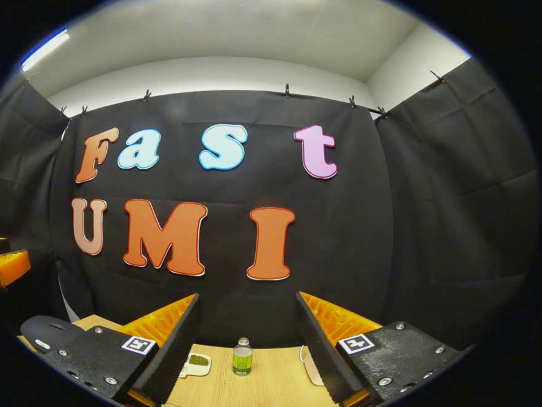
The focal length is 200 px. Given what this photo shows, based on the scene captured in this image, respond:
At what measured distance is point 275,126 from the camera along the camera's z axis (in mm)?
890

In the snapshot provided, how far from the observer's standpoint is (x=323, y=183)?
2.737 ft

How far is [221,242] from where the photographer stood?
708 mm

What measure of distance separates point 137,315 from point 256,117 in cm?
121.0

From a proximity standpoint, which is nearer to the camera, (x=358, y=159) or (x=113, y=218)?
(x=113, y=218)

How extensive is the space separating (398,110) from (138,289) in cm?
182.1

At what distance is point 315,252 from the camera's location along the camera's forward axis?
75.2 cm

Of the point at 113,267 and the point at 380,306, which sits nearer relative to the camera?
the point at 113,267

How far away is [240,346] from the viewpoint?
42.7 cm

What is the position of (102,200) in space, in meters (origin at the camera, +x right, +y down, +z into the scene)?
(-0.755, -0.020, 0.643)

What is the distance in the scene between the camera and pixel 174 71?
4.776 ft

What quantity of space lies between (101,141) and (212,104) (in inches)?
25.66

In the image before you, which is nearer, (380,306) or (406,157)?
(380,306)

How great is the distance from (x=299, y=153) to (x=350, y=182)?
0.28m

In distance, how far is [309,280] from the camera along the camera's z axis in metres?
0.72

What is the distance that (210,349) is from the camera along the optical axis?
571 millimetres

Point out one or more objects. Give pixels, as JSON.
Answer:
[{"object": "small bottle", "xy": [242, 357]}]

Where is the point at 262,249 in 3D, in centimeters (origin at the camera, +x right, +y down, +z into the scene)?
(-2.9, 19.6, 72.7)
